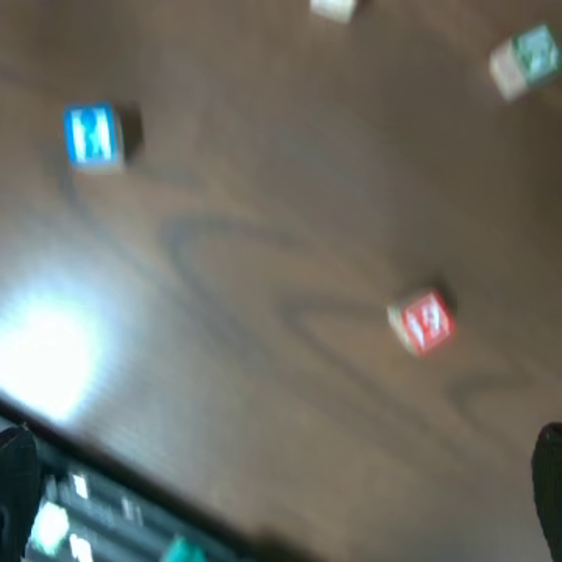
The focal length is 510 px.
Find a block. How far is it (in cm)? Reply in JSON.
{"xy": [92, 131], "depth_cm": 32.1}
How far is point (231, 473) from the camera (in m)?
0.365
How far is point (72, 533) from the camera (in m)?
0.343
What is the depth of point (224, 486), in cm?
36.5
